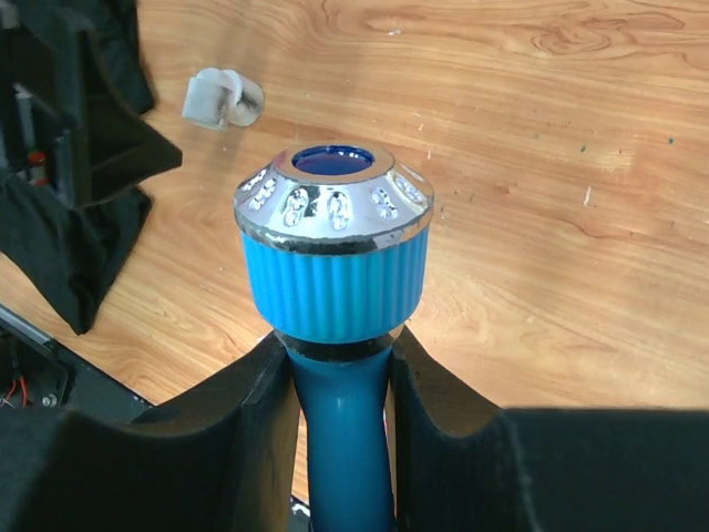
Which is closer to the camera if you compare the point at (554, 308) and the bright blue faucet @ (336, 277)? bright blue faucet @ (336, 277)
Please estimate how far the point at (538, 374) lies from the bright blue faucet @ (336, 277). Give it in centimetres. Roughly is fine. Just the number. 24
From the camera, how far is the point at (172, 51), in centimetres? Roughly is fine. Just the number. 44
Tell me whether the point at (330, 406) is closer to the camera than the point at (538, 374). yes
